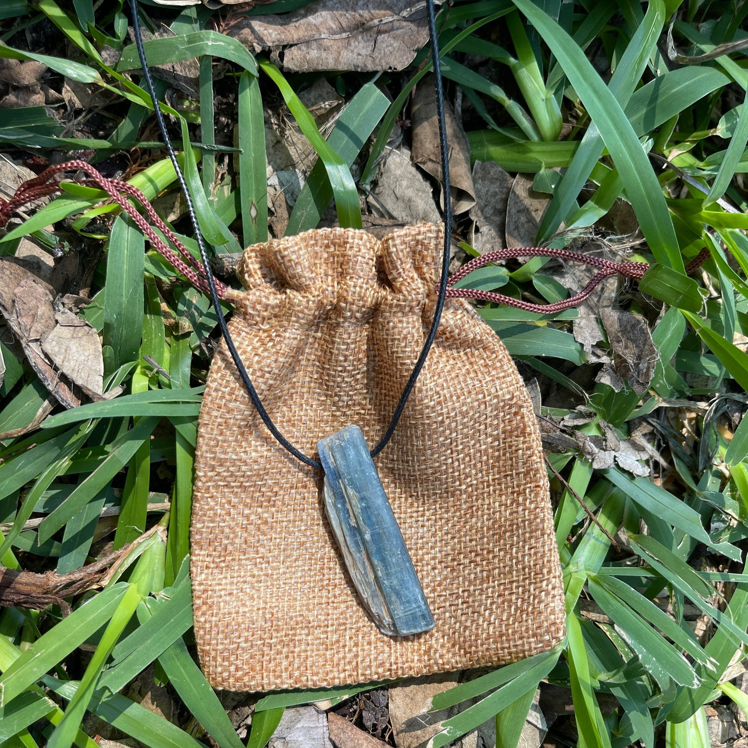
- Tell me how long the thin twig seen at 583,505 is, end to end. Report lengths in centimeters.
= 3.3
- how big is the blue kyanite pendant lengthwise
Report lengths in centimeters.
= 5.3
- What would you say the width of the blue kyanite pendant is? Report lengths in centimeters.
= 1.5
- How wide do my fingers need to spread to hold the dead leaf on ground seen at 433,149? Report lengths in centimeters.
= 1.6
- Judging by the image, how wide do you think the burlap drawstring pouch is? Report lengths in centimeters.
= 8.8
